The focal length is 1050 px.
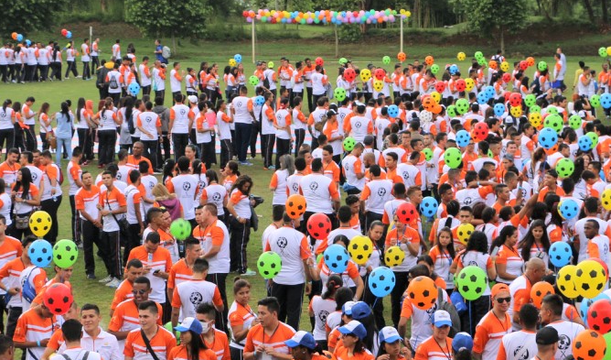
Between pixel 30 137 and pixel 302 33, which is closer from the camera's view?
pixel 30 137

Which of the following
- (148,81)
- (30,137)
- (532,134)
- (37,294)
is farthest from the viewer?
(148,81)

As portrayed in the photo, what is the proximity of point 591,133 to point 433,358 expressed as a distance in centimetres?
950

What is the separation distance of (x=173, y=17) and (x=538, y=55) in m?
15.2

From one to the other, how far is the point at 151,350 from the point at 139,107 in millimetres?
13097

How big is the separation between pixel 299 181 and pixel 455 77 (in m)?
12.3

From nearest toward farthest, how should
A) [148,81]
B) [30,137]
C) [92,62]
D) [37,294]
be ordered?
[37,294], [30,137], [148,81], [92,62]

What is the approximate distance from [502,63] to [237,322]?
62.5ft

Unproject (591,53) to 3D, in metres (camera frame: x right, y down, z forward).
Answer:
(11.84, -5.23, 43.25)

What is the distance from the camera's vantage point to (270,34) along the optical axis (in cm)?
4841

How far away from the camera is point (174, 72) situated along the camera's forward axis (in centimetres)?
2658

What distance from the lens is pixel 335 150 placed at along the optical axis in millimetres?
19306

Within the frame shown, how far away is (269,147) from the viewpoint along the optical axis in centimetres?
2179

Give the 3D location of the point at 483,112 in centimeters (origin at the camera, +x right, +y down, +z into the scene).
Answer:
(342, -130, 2007)

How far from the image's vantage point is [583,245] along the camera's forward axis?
466 inches

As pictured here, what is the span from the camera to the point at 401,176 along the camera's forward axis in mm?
14644

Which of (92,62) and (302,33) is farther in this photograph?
(302,33)

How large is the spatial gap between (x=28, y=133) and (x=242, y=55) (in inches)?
917

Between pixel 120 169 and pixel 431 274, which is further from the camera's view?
pixel 120 169

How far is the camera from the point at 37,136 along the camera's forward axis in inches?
919

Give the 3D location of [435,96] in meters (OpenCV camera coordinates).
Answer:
(2.52, -1.61, 20.16)

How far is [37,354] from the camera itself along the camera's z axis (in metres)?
8.64

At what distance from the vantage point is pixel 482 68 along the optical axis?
2741 cm
